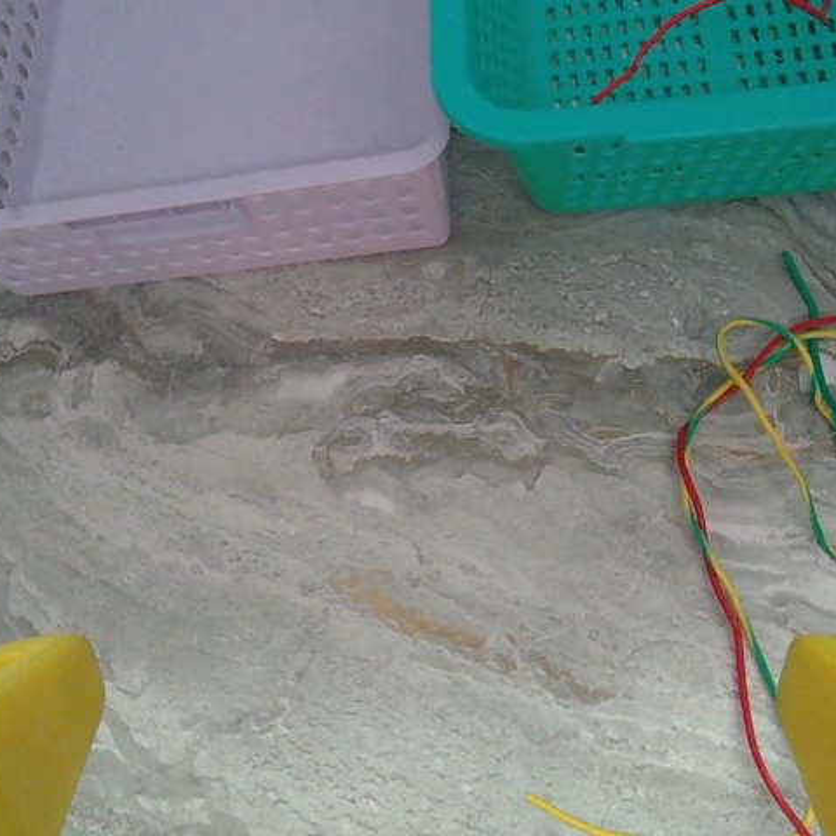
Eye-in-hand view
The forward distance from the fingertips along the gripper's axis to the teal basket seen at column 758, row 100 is 7 inches.
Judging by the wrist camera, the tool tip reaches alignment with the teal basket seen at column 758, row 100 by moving up.
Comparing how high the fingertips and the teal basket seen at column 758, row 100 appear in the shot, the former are lower.
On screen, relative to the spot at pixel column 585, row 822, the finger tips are higher.
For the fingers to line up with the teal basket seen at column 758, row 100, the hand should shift 4 inches to the right.
